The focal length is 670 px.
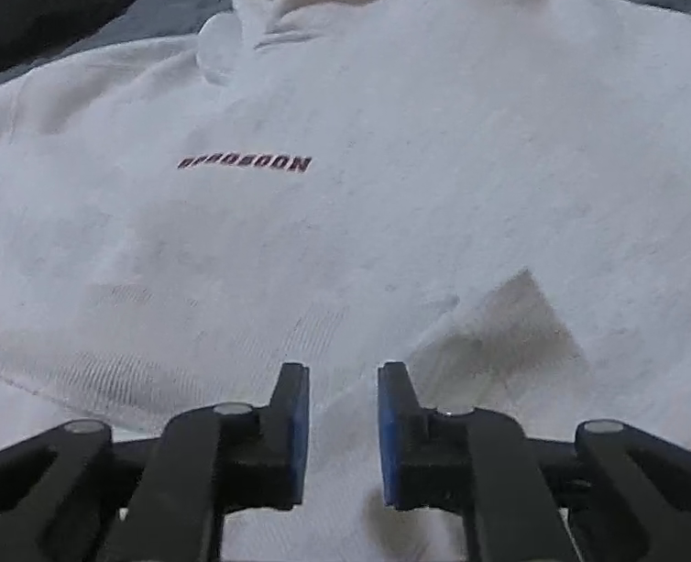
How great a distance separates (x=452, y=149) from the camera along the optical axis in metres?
0.307

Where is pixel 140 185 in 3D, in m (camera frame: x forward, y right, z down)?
(0.359, -0.112, -0.051)

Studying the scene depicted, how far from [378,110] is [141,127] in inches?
7.31

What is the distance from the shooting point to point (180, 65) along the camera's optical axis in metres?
0.482

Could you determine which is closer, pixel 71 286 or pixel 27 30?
pixel 71 286

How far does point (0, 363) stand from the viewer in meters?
0.252

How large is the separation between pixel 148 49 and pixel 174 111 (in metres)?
0.098

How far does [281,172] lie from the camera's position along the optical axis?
337 mm

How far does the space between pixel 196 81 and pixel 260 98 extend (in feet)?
0.400

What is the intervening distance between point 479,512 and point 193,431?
0.134ft

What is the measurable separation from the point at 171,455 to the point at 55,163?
0.387 metres

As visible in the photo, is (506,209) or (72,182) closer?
(506,209)

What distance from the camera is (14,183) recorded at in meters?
0.410

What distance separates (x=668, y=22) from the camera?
32.0cm

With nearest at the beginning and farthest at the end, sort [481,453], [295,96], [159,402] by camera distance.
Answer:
[481,453] < [159,402] < [295,96]

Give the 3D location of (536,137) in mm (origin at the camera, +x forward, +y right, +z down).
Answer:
(290, 85, -63)

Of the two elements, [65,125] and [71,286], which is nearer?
[71,286]

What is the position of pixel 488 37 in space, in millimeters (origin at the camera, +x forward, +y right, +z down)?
(348, 78, -131)

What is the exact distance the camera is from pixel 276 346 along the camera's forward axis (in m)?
0.251

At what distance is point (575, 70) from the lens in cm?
32.1

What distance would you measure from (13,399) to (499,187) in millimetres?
213

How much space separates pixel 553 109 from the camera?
0.301m

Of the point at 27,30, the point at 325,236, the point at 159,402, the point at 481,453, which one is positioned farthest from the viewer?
the point at 27,30
